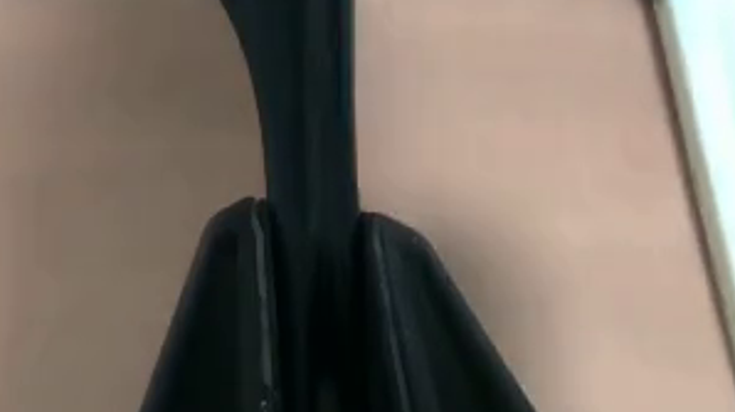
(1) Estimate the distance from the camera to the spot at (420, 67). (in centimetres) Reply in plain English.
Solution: Looking through the camera, the spot at (420, 67) is about 21.8cm away.
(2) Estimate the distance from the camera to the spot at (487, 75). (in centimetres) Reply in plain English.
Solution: Looking through the camera, the spot at (487, 75) is about 22.0cm away.
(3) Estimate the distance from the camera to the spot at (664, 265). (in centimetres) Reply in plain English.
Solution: Looking through the camera, the spot at (664, 265) is about 20.3cm away.
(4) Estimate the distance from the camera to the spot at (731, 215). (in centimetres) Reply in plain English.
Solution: Looking through the camera, the spot at (731, 215) is about 20.3cm away.
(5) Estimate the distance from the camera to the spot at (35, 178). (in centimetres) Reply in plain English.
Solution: Looking through the camera, the spot at (35, 178) is about 19.0cm away.
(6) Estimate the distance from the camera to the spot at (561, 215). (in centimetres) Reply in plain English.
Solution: Looking through the camera, the spot at (561, 215) is about 20.8cm away.
